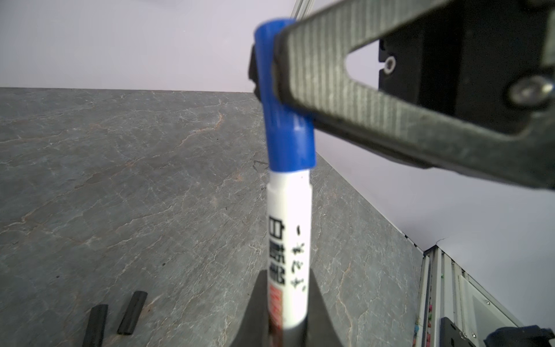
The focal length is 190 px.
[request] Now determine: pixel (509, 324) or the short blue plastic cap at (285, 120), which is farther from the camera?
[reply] pixel (509, 324)
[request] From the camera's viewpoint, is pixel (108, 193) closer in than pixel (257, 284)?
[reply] nope
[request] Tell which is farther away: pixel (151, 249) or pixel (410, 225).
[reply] pixel (410, 225)
